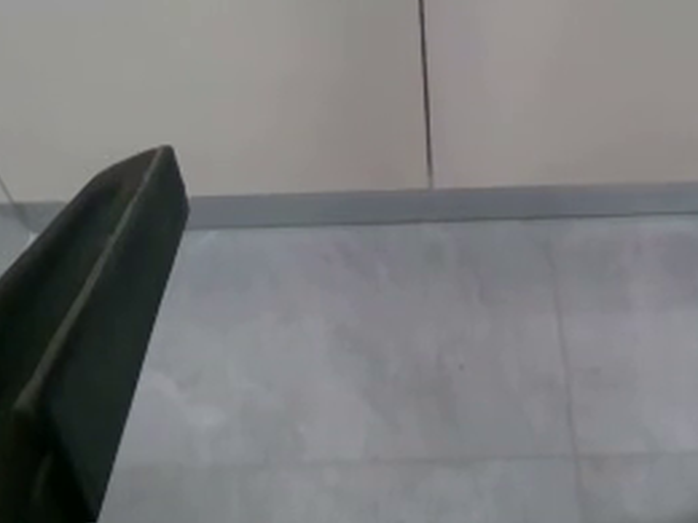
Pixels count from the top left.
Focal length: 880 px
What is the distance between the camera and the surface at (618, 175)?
roughly 820 mm
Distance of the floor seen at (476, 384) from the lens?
roughly 841 mm
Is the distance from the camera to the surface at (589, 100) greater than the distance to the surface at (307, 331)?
nope
